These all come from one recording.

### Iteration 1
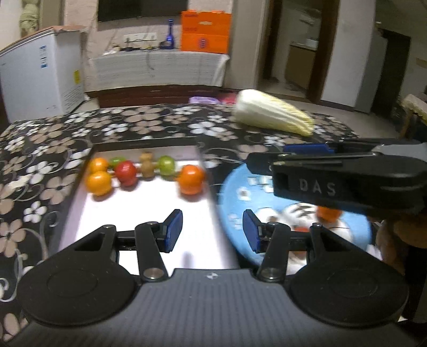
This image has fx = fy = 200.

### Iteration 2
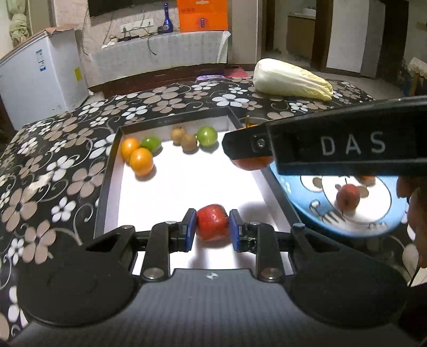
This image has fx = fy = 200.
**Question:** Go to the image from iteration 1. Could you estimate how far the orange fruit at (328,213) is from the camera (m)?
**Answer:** approx. 0.22 m

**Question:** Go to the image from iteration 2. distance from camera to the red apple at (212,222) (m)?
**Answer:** approx. 0.15 m


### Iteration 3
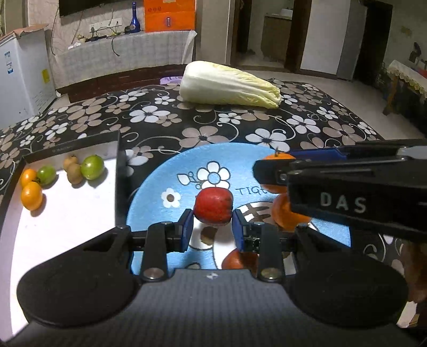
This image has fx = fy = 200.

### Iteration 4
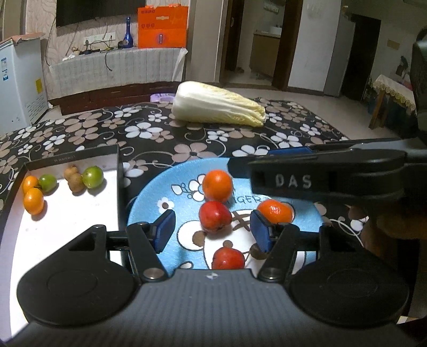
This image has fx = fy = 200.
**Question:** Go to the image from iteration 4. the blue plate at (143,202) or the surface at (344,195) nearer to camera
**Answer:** the surface at (344,195)

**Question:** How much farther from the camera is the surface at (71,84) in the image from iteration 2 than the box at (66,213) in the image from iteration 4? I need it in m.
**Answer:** 1.20 m

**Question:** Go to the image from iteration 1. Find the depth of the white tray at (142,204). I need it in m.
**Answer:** approx. 0.25 m

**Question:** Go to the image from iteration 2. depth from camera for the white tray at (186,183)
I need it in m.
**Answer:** approx. 0.24 m

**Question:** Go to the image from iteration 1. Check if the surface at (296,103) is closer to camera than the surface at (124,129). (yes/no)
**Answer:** no

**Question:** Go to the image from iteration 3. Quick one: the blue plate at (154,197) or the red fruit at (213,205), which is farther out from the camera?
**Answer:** the blue plate

